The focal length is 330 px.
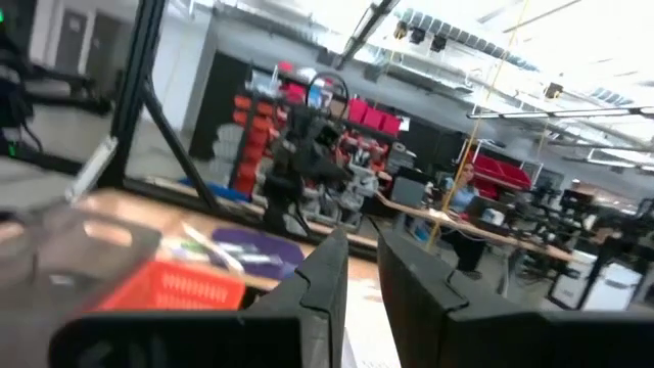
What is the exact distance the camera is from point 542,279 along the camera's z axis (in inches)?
119.97

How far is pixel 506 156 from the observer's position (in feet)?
16.84

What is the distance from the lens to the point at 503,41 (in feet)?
13.39

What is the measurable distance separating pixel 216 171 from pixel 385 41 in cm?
318.2

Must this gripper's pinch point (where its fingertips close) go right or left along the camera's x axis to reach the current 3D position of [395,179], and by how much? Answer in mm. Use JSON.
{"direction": "right", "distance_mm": 469}

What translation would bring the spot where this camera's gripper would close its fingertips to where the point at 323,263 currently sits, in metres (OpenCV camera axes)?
(-0.012, 0.000, -0.032)

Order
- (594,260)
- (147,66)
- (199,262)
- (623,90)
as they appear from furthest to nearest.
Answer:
(623,90), (594,260), (147,66), (199,262)

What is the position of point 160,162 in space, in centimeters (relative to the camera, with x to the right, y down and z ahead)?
(-211.9, -29.2, 414.8)

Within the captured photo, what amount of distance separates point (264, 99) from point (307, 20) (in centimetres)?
249.4

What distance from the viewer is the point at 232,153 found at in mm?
2764

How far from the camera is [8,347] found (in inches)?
11.17

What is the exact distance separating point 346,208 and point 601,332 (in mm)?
2394

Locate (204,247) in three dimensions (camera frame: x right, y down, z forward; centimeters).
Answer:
(-21.2, 10.8, 56.5)

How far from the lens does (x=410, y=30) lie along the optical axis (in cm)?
460.1

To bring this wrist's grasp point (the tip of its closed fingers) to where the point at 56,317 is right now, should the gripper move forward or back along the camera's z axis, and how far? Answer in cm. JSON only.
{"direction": "forward", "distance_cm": 21.9}

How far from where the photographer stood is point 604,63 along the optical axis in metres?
3.95

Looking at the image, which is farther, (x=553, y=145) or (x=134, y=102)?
(x=553, y=145)

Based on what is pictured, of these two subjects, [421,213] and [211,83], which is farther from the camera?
[211,83]

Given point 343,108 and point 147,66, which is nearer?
point 147,66

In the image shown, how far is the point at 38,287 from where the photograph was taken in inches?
14.00

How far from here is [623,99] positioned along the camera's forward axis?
170.42 inches

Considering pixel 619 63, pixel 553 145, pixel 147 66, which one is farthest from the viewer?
pixel 553 145

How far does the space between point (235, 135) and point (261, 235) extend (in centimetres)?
217.5

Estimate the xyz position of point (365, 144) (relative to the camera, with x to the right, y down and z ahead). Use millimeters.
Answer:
(265, -292, 2386)

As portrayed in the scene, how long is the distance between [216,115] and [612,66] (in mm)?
5045

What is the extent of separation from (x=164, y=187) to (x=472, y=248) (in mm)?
2886

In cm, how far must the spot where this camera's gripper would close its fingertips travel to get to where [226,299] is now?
34.4
